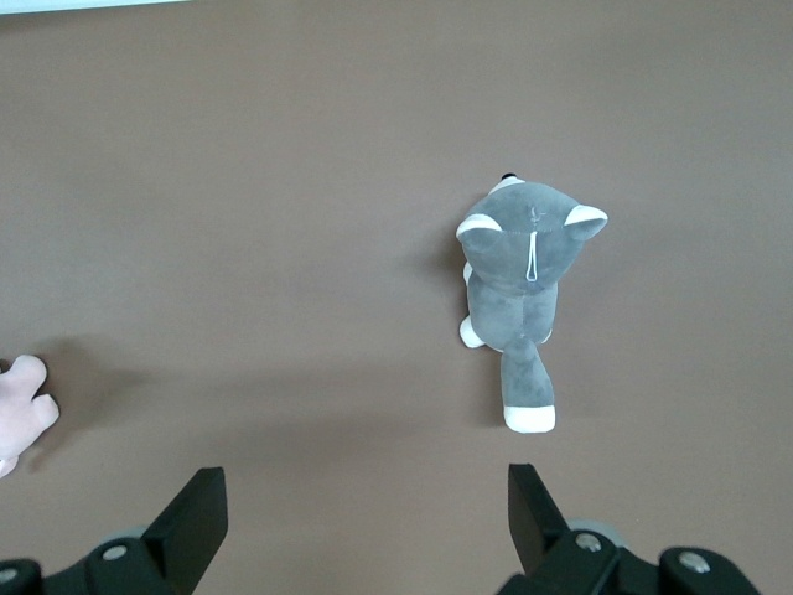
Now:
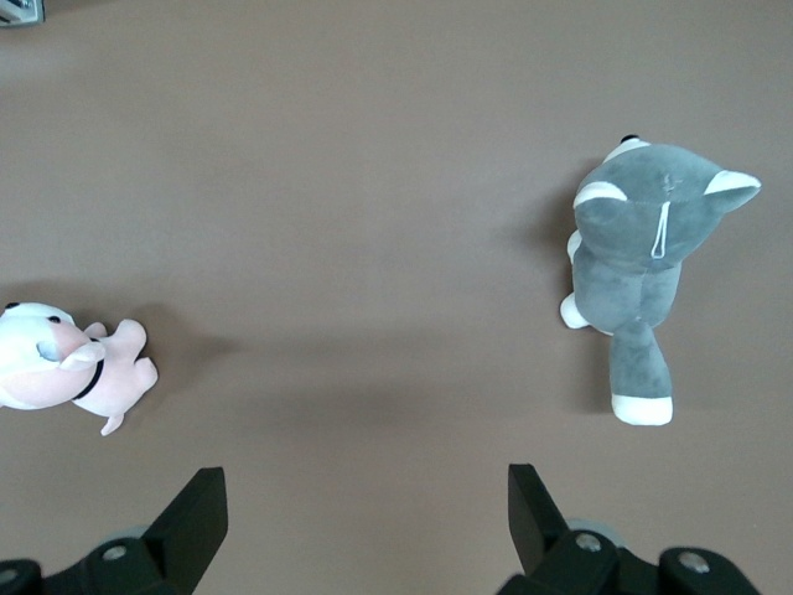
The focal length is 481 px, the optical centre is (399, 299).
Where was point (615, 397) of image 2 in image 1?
[506, 408]
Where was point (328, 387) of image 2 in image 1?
[241, 415]
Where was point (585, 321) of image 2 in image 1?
[481, 341]
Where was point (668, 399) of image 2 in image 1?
[551, 407]
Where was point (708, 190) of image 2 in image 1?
[567, 221]
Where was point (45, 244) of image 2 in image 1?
out of view
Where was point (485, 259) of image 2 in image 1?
[389, 286]
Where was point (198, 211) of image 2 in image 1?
[105, 243]
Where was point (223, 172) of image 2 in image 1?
[131, 205]
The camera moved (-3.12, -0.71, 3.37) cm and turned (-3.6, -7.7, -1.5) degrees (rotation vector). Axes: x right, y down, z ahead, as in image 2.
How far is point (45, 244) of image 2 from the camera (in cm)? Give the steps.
Match in image 1: out of view, so can't triangulate
Depth ≈ 64.2 cm
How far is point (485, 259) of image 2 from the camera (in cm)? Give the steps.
Match in image 1: (389, 286)
Lens distortion: small
Corrected for the turn = (389, 286) rotated by (3.6, 7.7, 1.5) degrees = (455, 256)
Parallax in x = 455 - 485 = -30 px
Pixels from centre = 455 - 399 = 56 px
Depth = (focal length · move right - pixels from centre · move ahead) / parallax = (481 · (-3.12) - 56 · 3.37) / (-30) = (-1500.72 - 188.72) / (-30) = -1689.44 / (-30) = 56.3 cm
